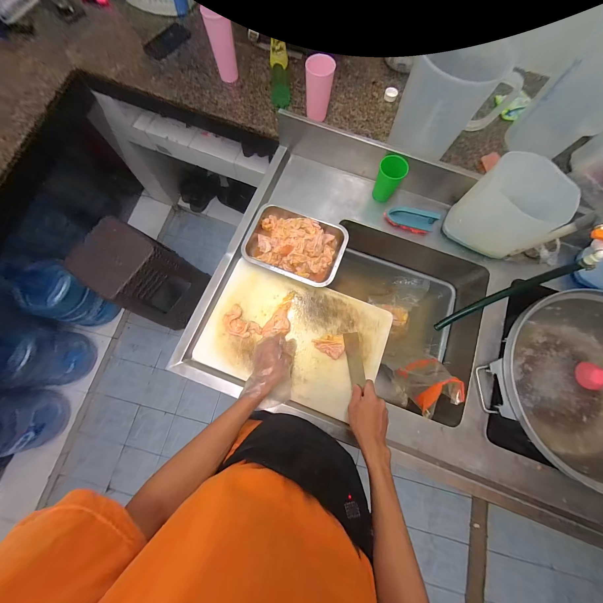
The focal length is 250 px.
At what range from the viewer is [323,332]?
655 mm

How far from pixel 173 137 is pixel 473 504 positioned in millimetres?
2219

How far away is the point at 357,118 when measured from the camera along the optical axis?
80.9cm

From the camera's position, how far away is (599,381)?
0.630 meters

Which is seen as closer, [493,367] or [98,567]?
[98,567]

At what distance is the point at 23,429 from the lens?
3.536 ft

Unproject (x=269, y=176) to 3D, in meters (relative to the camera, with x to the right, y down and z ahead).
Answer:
(-0.096, -0.379, 0.770)

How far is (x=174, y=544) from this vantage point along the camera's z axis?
0.802 feet

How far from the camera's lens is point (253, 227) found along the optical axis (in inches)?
28.05

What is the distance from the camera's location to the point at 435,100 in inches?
22.01

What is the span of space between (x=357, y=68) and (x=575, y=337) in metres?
1.079

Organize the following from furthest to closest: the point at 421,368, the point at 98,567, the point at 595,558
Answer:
the point at 595,558, the point at 421,368, the point at 98,567

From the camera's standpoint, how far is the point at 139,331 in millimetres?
1473

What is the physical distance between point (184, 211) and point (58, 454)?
1.437 metres

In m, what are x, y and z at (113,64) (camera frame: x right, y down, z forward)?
(-0.627, -0.792, 0.849)

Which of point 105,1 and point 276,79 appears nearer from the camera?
point 276,79

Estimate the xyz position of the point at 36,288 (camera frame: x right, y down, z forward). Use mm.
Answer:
(-1162, -58, 1114)

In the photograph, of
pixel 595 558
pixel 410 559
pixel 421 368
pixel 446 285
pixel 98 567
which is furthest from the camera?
pixel 595 558

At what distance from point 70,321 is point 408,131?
1.595 m

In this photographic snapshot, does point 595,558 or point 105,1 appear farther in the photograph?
point 595,558

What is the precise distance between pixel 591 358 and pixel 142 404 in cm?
182.5

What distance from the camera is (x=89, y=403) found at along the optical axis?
4.320ft

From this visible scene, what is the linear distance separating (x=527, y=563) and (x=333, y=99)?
220.9 centimetres
